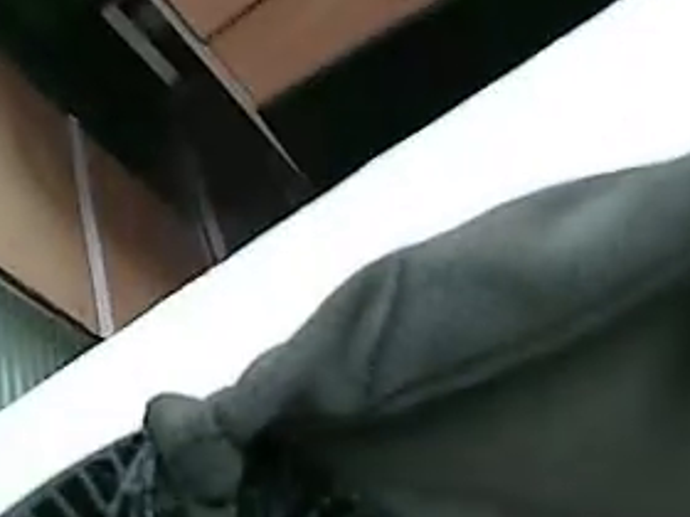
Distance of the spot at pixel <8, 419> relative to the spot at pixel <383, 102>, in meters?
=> 0.662 meters
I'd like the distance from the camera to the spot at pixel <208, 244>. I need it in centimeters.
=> 175.1 centimeters
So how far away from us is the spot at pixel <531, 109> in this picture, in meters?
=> 0.490 meters
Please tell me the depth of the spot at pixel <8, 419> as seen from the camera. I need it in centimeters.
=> 55.0 centimeters
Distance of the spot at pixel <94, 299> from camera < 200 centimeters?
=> yes
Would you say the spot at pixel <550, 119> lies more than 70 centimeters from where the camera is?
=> no
